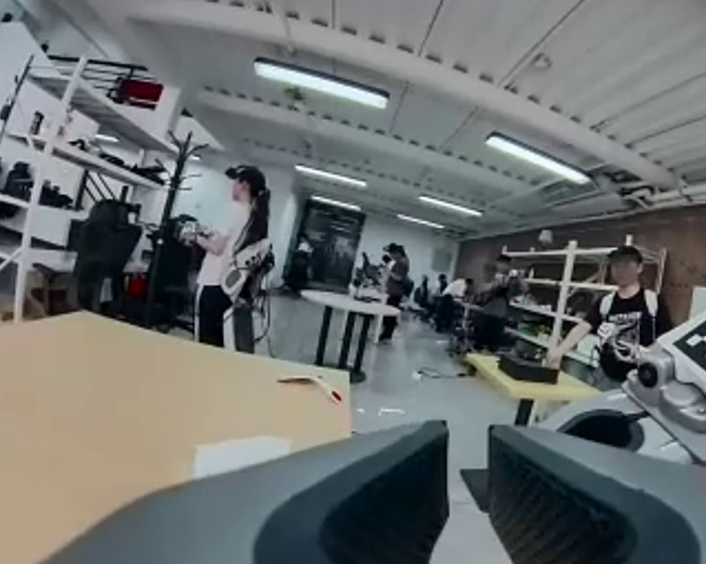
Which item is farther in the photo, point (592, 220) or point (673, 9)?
point (592, 220)

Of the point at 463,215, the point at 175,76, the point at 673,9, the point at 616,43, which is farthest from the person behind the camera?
the point at 463,215

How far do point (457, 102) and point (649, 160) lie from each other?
2153mm

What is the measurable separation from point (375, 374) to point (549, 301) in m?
2.591

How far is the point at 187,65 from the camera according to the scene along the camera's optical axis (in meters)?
3.528

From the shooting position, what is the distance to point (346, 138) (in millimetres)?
4270

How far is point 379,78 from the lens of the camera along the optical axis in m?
2.907

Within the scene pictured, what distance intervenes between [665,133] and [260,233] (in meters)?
3.410

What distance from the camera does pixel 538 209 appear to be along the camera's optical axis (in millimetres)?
4179

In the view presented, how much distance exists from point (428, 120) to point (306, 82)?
151.0cm

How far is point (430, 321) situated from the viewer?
561.1 cm

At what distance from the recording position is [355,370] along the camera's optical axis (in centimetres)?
346.5

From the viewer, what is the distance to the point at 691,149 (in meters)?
1.880

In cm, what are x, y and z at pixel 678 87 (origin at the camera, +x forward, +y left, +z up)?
(136.9, -216.3, 141.4)

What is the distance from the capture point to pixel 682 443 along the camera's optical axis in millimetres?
114

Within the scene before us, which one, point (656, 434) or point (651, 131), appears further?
point (651, 131)

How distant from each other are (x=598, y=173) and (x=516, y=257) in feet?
5.686

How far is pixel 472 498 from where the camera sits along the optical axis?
5.214 ft

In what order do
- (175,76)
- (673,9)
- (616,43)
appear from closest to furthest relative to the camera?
(673,9), (616,43), (175,76)

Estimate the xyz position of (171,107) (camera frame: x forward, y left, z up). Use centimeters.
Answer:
(369.4, 224.1, 196.9)

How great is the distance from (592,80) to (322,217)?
164.51 inches

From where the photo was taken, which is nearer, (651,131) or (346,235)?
(651,131)

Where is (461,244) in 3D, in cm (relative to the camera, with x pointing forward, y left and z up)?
(536.1, -178.7, 63.6)
